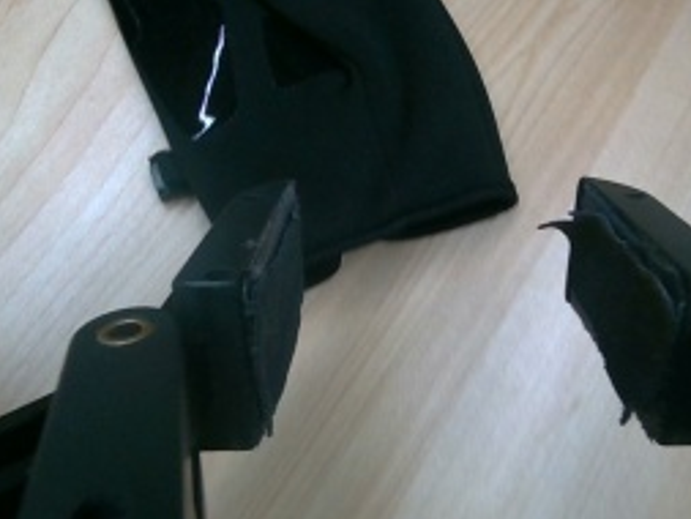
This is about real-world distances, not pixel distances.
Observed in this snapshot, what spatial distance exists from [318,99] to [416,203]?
4.2cm

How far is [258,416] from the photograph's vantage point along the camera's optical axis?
83mm

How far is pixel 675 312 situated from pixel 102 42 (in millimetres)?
180

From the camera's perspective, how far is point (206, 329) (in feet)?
0.260

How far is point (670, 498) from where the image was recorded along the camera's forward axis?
0.530 ft

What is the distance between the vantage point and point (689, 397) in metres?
0.077

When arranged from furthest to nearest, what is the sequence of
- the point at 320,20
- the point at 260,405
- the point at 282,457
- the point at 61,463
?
1. the point at 320,20
2. the point at 282,457
3. the point at 260,405
4. the point at 61,463

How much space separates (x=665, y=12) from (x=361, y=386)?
174mm

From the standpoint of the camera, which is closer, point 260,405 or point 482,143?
point 260,405

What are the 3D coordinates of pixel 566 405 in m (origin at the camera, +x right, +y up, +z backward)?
(0.064, -0.042, -0.167)

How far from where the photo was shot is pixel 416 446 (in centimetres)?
16.1

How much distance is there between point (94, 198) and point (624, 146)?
0.167 metres

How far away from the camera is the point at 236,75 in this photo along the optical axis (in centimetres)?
17.5

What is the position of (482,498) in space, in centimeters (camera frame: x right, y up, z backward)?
(3.7, -6.4, -15.9)

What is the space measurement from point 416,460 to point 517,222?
77mm

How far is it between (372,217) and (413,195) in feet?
0.044

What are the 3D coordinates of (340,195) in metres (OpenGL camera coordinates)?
(-0.001, 0.018, -0.164)

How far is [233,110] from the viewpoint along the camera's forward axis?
17.2cm

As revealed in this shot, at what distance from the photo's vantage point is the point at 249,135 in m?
0.170

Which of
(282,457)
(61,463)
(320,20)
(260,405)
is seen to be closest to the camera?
(61,463)

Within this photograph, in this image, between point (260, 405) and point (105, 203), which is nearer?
point (260, 405)

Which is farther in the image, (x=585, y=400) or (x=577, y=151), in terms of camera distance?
(x=577, y=151)

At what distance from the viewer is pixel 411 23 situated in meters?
0.183
